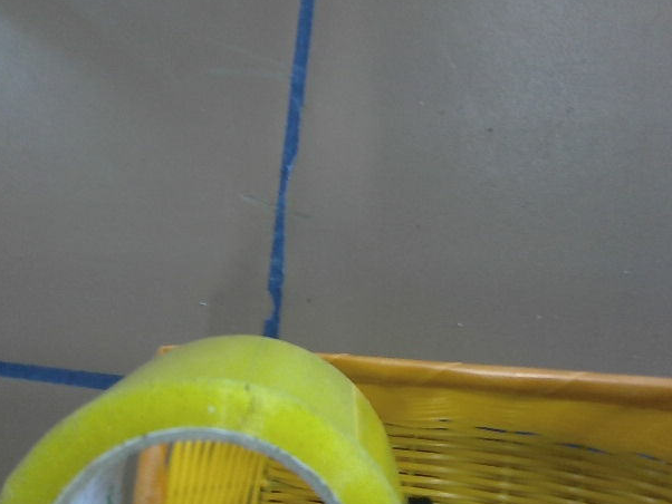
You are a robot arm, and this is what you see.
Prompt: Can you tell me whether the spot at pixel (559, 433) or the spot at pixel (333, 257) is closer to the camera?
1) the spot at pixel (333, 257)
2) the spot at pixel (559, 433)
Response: 2

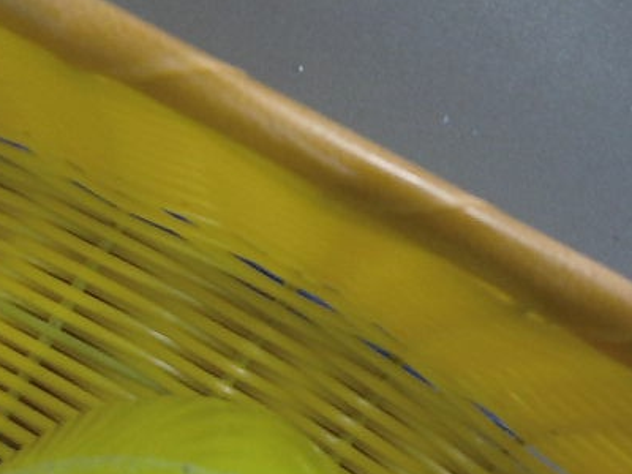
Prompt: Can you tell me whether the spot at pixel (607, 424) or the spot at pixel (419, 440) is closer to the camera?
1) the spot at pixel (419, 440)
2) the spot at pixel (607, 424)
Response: 2

